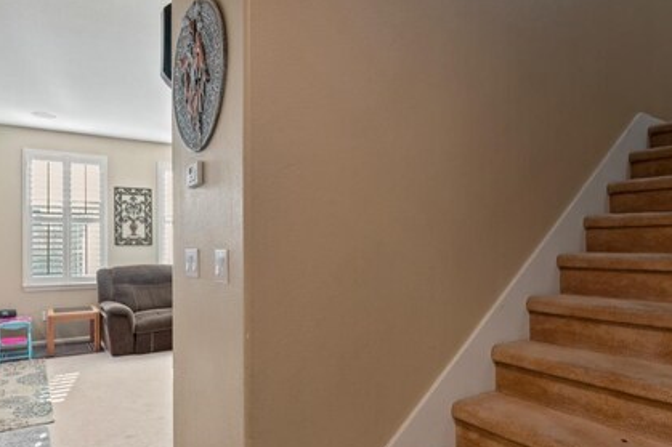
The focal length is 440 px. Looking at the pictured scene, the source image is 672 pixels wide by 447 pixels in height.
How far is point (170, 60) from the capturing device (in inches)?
84.7

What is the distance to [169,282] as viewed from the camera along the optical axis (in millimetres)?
5869

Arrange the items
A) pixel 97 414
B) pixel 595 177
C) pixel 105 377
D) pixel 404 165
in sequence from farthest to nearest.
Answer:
pixel 105 377, pixel 97 414, pixel 595 177, pixel 404 165

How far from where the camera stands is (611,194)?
8.29ft

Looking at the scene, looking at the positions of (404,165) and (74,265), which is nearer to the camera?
(404,165)

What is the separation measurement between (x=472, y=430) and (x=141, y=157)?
19.5ft

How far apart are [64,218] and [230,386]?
5.38 m

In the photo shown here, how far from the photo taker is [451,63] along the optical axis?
186 cm

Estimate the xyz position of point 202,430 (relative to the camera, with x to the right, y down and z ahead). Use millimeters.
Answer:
(-510, 788, 1589)

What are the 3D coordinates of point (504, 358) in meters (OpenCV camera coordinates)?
(0.68, 0.56, 1.85)

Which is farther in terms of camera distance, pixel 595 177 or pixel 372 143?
pixel 595 177

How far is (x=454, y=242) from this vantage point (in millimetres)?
1811

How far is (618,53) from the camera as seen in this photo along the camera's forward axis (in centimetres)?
269

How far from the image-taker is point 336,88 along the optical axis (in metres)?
1.52

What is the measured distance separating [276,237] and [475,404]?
103 centimetres

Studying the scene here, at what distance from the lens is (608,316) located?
1809mm

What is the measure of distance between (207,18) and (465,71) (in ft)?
3.38

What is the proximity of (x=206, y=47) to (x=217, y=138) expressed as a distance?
13.8 inches

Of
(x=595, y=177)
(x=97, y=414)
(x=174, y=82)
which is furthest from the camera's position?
(x=97, y=414)

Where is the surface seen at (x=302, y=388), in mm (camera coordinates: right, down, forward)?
(-112, 531, 1375)

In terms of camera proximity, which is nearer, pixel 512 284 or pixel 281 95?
pixel 281 95

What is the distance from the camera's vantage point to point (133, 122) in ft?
17.6

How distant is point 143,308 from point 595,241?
5.07m
